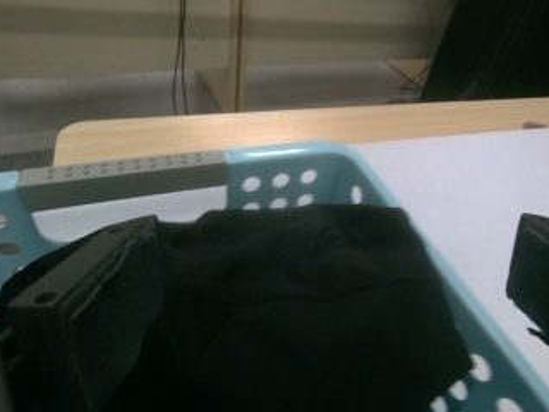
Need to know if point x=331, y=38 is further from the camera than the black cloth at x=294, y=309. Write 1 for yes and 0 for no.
1

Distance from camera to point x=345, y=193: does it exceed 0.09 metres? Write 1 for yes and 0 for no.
1

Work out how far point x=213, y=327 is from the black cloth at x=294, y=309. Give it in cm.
2.4

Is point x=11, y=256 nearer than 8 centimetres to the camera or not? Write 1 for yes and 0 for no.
0

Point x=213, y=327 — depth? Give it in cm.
10.9

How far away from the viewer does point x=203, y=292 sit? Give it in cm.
11.3

